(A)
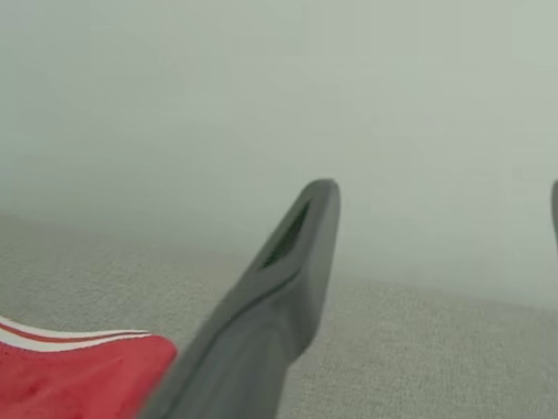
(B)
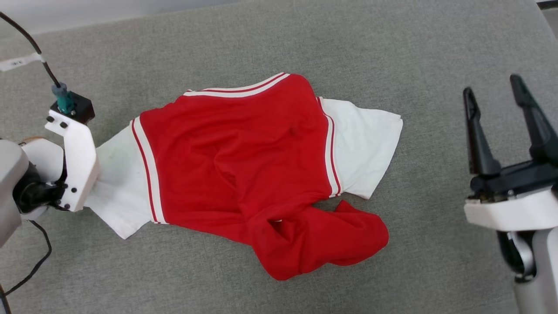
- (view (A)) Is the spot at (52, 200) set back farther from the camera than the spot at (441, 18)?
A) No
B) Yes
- B
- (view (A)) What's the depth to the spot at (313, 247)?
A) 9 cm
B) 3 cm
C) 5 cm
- A
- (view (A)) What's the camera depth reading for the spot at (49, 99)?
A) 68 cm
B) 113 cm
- A
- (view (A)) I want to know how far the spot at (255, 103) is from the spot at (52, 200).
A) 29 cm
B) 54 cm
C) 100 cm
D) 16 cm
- A
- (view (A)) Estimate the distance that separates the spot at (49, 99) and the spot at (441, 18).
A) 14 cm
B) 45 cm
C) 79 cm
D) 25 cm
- B
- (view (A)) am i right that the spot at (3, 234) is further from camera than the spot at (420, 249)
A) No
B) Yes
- A
